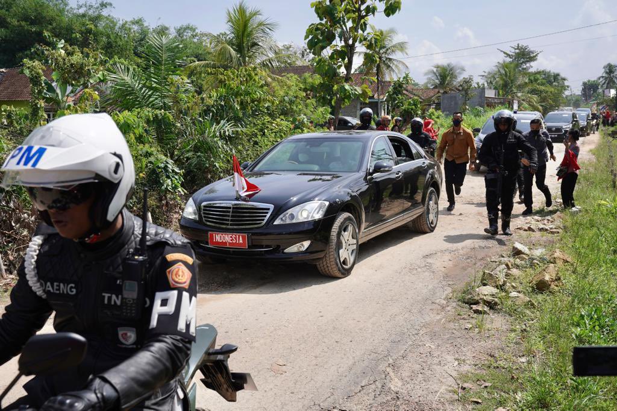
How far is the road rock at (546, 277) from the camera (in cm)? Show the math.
Edge pixels: (534, 288), (557, 268)
Real size ≈ 30.1 cm
Size in the image = √((557 - 534)² + (288 - 268)²) = 30 px
Focal length ≈ 600 px
Distance = focal length × real size / size in the image = 600 × 30.1 / 30 = 602.0 cm
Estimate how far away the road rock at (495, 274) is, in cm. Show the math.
Edge pixels: (480, 279), (505, 279)
Real size ≈ 25.1 cm
Size in the image = 505 - 480 = 25 px
Distance = focal length × real size / size in the image = 600 × 25.1 / 25 = 602.4 cm
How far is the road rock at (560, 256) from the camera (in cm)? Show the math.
Edge pixels: (549, 259), (571, 259)
Real size ≈ 24.4 cm
Size in the image = 571 - 549 = 22 px
Distance = focal length × real size / size in the image = 600 × 24.4 / 22 = 665.5 cm
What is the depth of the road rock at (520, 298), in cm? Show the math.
Edge pixels: (509, 293), (526, 303)
Real size ≈ 18.0 cm
Size in the image = √((526 - 509)² + (303 - 293)²) = 20 px
Distance = focal length × real size / size in the image = 600 × 18.0 / 20 = 540.0 cm
